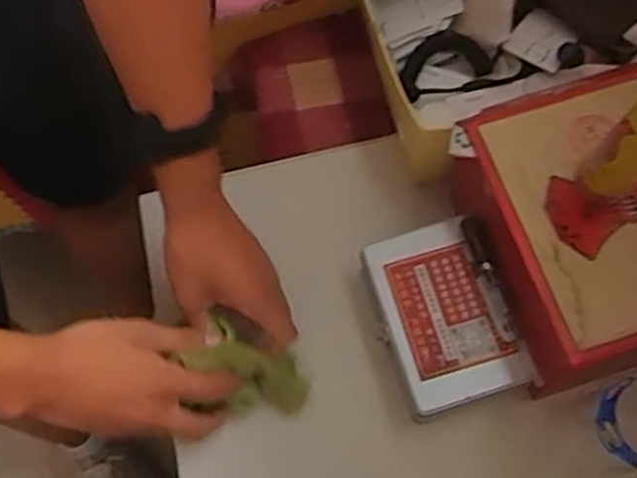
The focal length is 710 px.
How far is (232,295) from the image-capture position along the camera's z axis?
521 millimetres

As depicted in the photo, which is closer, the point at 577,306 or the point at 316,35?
the point at 577,306

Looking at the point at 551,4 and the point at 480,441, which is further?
the point at 551,4

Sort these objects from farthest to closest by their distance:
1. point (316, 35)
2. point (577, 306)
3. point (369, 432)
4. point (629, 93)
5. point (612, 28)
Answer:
point (316, 35)
point (612, 28)
point (369, 432)
point (629, 93)
point (577, 306)

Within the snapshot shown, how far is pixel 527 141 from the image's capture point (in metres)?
0.526

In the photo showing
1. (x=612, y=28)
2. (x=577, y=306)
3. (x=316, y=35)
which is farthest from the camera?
(x=316, y=35)

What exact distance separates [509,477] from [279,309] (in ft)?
0.745

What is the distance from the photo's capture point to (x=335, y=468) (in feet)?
1.914

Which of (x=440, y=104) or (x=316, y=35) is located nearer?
(x=440, y=104)

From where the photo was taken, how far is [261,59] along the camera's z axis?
72.8cm

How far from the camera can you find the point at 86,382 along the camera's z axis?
1.545 feet

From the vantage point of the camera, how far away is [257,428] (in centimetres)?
59.5

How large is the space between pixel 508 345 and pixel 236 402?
0.716 feet

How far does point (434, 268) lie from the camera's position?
0.575 meters

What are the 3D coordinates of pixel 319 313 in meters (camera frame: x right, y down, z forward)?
(0.001, 0.066, 0.626)

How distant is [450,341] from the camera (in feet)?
1.805

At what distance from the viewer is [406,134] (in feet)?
2.159

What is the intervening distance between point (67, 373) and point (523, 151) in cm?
35.6

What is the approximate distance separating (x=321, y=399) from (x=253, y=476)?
0.275 ft

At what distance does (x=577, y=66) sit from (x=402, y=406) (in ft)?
1.101

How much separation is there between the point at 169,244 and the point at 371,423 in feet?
0.745

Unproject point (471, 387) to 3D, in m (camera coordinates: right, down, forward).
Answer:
(0.117, 0.113, 0.536)

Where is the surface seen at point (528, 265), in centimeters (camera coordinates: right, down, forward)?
(14.8, 1.8, 49.3)
